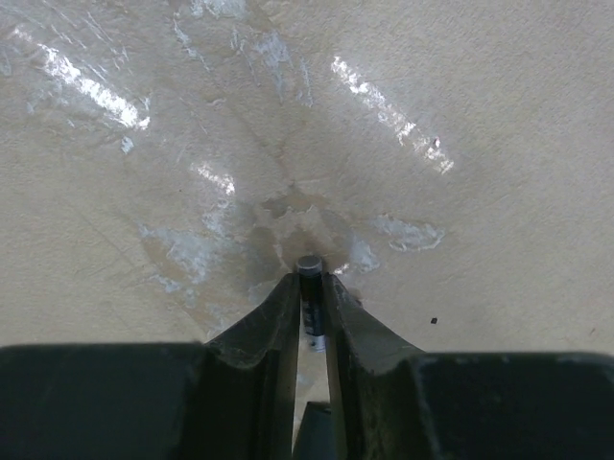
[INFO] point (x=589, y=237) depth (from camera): 0.154 m
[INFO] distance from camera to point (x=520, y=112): 0.130 m
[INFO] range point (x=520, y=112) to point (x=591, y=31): 0.031 m
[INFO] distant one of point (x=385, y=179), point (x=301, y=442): point (x=301, y=442)
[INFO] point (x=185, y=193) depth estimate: 0.135 m
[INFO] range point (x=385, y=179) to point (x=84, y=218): 0.110 m
